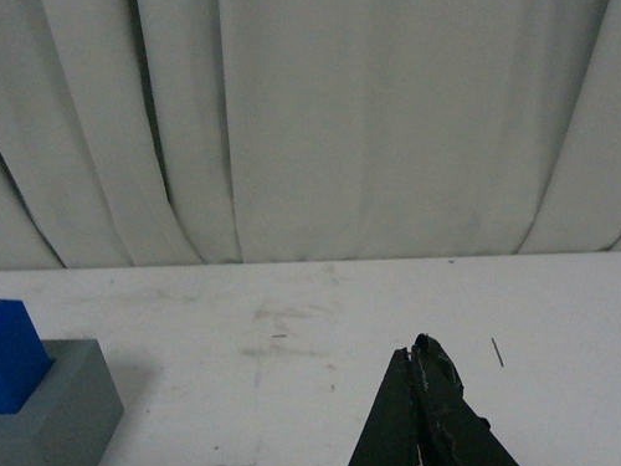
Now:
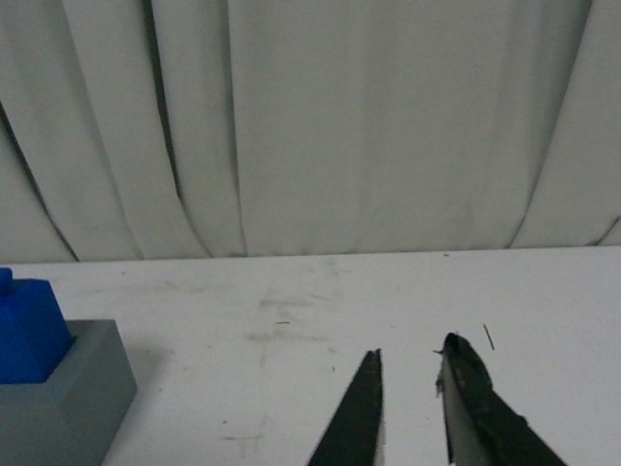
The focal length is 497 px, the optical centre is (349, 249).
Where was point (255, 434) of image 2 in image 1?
[249, 461]
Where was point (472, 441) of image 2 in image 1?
on the gripper
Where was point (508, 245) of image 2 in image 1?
[516, 251]
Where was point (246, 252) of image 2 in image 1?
[241, 259]
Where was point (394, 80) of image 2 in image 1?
[397, 78]
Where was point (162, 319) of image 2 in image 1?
[151, 332]
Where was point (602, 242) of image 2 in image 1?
[615, 248]
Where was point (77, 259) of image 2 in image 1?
[64, 265]
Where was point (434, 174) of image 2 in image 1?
[439, 177]
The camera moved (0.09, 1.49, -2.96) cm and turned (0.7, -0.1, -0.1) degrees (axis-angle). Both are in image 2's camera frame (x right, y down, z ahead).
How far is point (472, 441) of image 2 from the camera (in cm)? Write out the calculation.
In image 1: it moves with the camera, so can't triangulate
Depth ≈ 7.7 cm
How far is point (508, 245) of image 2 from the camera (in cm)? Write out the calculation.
In image 1: (516, 251)
Lens distortion: small
With the camera's turn undone = (516, 251) rotated by (-0.7, 0.1, 0.1) degrees = (517, 257)
Disparity in y = 257 - 245 = 12 px
Pixels from centre = 257 - 249 = 8 px
Depth = (focal length · move down - pixels from centre · move ahead) / disparity = (497 · 1.49 - 8 · (-2.96)) / 12 = (740.53 - (-23.68)) / 12 = 764.21 / 12 = 63.7 cm
